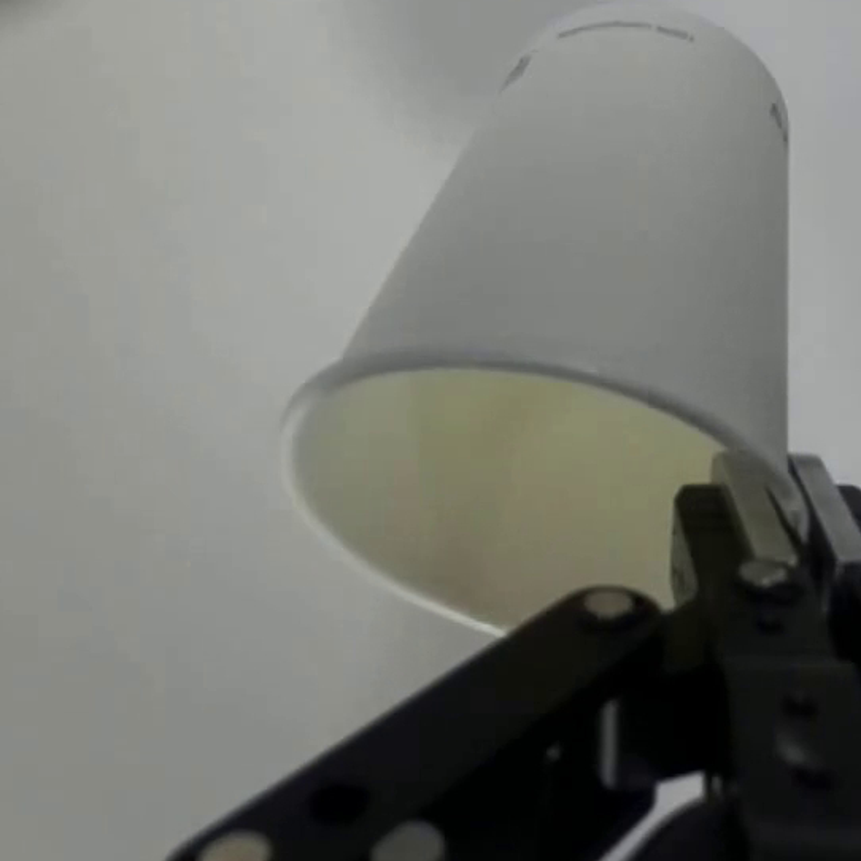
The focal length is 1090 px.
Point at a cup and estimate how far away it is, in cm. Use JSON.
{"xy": [504, 493], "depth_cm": 20.8}
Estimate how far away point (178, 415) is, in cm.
24.5
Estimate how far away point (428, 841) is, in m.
0.086
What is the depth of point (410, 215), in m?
0.266
